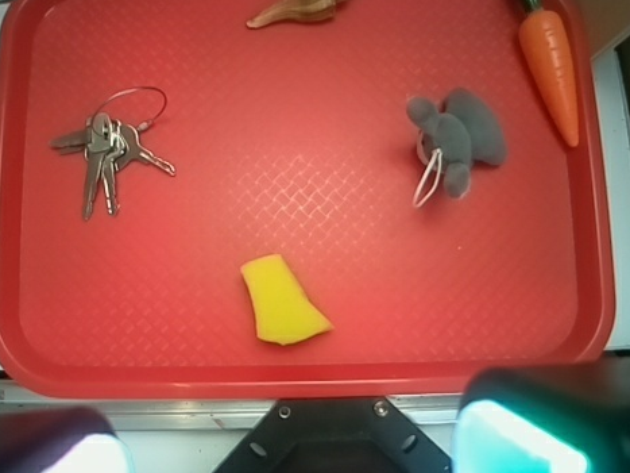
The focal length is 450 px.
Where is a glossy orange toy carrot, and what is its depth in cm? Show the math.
Location: (542, 37)
Edges: (527, 65), (569, 51)
Size in pixels = sqrt((569 - 527)^2 + (65 - 51)^2) = 44 px
True size: about 2.9 cm
Depth = focal length * true size / size in pixels = 450 * 2.9 / 44 = 29.7 cm
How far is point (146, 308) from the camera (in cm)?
28.7
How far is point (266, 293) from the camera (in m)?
0.262
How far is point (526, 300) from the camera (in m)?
0.294
